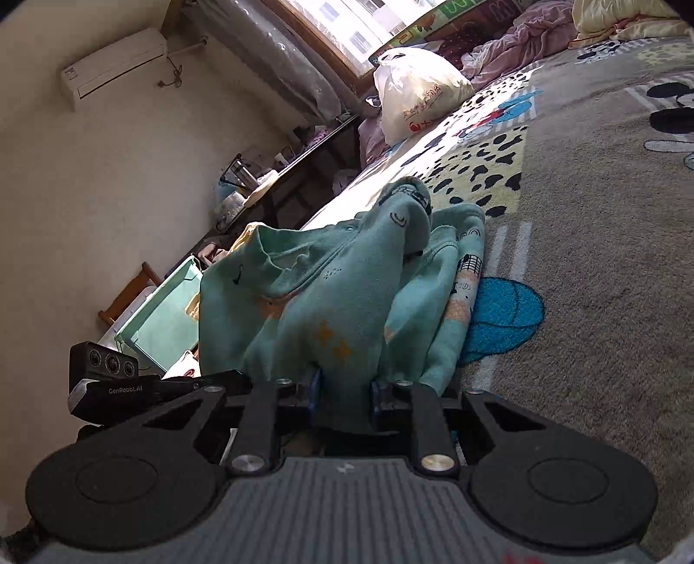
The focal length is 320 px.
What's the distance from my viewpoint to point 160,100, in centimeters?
167 cm.
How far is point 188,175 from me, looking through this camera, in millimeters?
1766 mm.
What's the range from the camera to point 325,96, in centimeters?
That's 168 cm.
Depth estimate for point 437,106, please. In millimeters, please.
Estimated at 873 mm.
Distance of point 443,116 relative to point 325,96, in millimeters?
It's about 1086 mm.
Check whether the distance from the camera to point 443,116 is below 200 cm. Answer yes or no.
yes
